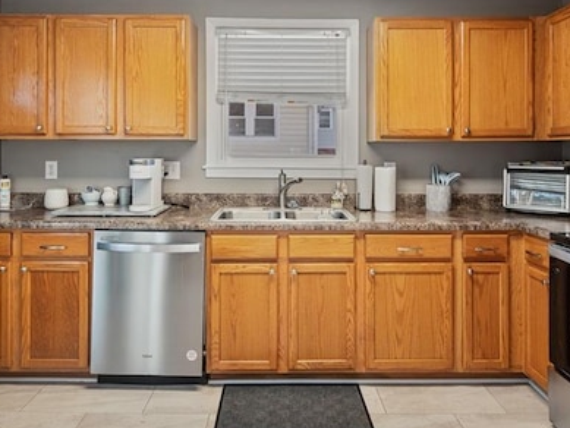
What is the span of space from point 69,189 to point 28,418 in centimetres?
152

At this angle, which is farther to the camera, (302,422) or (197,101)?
(197,101)

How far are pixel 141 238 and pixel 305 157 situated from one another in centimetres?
129

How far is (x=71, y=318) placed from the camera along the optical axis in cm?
313

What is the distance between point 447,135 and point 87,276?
7.37 feet

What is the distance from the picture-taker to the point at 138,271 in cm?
306

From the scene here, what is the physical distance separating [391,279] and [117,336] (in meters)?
1.51

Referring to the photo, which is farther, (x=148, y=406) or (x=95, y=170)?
(x=95, y=170)

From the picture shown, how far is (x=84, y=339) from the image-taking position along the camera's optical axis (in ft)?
10.3

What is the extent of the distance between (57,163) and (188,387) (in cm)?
172

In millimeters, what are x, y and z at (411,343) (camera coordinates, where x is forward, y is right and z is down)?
(3156, 687, 706)

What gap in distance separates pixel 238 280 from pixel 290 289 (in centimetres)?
29

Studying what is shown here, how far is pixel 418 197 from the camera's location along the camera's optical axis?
3.80 m

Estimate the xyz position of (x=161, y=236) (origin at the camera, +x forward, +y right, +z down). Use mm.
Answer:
(3064, -660, 120)

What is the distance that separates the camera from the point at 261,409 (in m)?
2.89

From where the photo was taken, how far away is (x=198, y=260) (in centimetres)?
307

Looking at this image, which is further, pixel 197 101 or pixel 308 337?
pixel 197 101

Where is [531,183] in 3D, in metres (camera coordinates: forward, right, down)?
(3.34, 1.44, -0.18)

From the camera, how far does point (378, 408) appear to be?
2918 millimetres

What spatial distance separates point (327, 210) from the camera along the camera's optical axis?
3.68 meters

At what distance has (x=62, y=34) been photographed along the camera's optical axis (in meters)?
3.40
